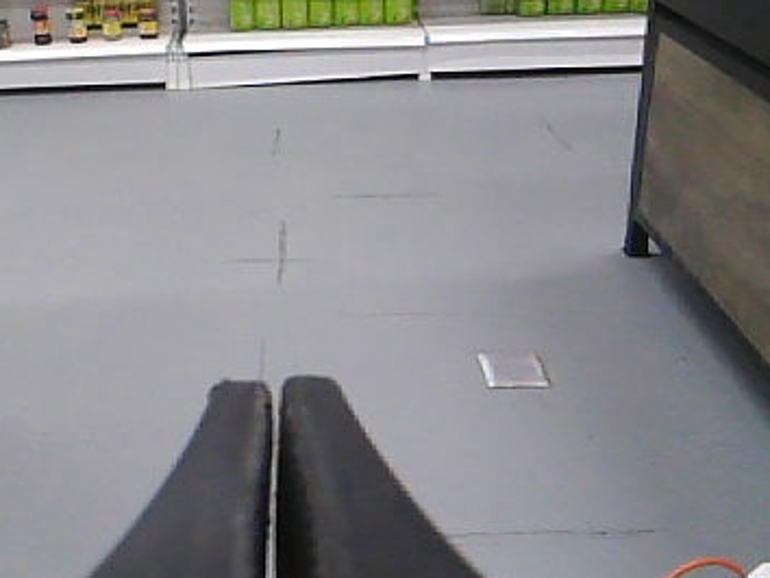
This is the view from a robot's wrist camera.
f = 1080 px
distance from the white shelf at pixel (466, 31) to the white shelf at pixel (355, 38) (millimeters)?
410 mm
